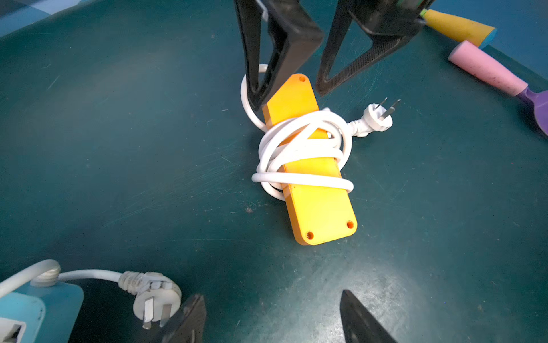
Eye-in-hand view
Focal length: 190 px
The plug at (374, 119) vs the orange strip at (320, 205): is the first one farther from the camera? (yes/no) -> Yes
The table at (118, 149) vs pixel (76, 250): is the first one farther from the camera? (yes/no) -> Yes
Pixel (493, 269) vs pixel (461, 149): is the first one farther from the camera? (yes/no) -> No
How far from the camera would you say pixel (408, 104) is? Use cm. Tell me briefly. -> Its depth is about 25.9 centimeters.
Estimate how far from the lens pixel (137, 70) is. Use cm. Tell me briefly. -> Looks like 25.5 centimeters.
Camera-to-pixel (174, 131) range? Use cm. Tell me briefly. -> Somewhere near 22.9 centimeters.
